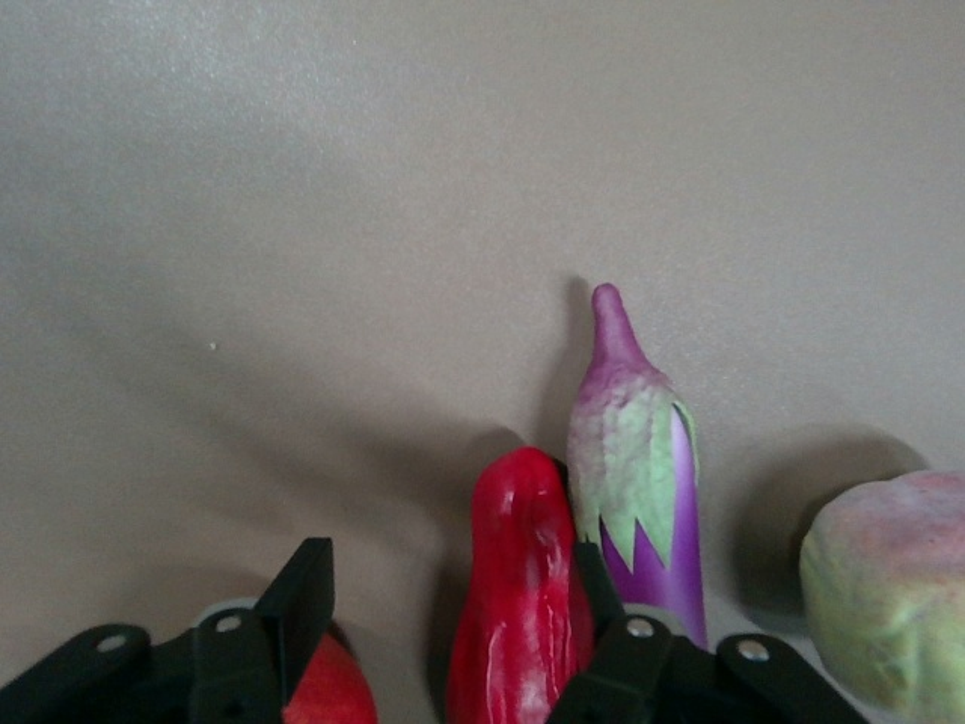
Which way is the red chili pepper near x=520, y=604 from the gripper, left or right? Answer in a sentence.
The red chili pepper near x=520, y=604 is positioned to the gripper's right.
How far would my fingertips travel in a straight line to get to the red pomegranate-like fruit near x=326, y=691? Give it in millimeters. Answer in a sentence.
Measured at the fingertips, my distance to the red pomegranate-like fruit near x=326, y=691 is 41 mm.
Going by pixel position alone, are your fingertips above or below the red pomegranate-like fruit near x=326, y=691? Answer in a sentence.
The fingertips appear above the red pomegranate-like fruit near x=326, y=691 in the shot.
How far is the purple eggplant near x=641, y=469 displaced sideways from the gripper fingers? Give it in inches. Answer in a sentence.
The left-right offset of the purple eggplant near x=641, y=469 with respect to the end effector is 2.0 in to the right.
